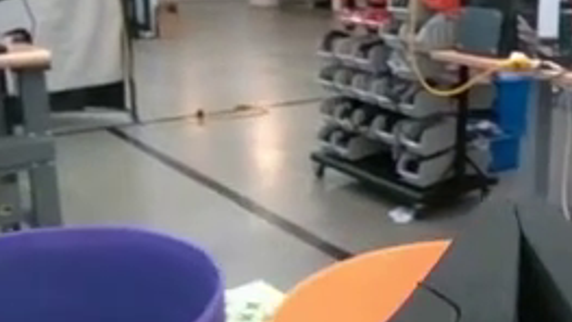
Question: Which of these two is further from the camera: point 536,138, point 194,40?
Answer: Point 194,40

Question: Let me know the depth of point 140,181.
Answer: 4.02 metres

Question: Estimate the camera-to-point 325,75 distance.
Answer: 3.77 metres

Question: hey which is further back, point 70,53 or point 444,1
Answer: Point 70,53

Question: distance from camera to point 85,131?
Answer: 5.01 metres

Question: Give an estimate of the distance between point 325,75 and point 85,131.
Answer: 1.95 metres

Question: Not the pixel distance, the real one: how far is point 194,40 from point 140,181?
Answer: 2.18 metres

